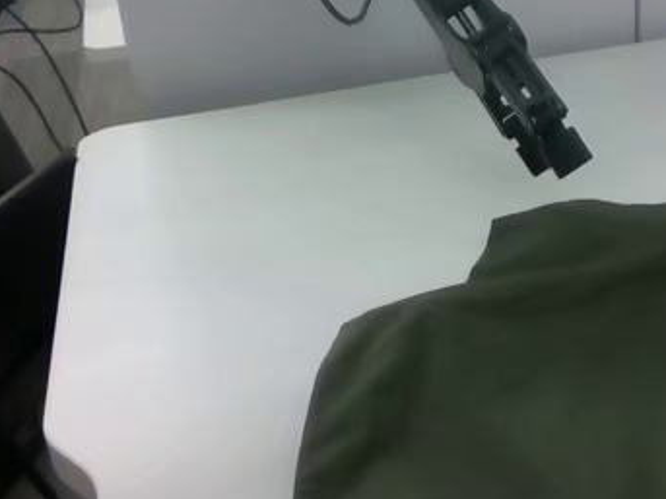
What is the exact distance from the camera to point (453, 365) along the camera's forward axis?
52.2 centimetres

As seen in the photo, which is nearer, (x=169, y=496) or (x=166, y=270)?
(x=169, y=496)

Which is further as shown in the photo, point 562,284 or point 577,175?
point 577,175

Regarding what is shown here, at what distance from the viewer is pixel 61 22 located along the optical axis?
215.2 centimetres

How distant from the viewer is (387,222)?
685 millimetres

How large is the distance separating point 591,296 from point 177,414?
20.1cm

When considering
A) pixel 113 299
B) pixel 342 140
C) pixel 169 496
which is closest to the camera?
pixel 169 496

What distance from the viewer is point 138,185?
2.563 ft

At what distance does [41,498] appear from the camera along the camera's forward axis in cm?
83.5

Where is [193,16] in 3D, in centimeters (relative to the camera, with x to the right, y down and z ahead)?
(-10.6, -17.7, 89.2)

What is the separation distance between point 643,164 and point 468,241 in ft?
0.453

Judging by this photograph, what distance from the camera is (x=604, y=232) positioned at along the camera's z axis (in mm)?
619

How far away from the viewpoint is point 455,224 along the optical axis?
0.671 m

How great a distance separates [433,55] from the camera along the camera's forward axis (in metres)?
0.922

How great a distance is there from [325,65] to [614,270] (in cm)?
40.1

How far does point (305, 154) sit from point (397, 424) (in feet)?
1.111

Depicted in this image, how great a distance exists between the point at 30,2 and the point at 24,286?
5.017 feet

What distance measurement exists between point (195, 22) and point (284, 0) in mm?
70

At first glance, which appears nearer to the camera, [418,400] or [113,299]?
[418,400]

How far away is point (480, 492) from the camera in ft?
1.471

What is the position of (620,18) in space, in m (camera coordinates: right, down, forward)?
(0.230, -0.185, 0.922)

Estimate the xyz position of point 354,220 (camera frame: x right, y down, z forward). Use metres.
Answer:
(0.013, -0.017, 0.693)

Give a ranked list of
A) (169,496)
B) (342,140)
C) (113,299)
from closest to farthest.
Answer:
(169,496) → (113,299) → (342,140)
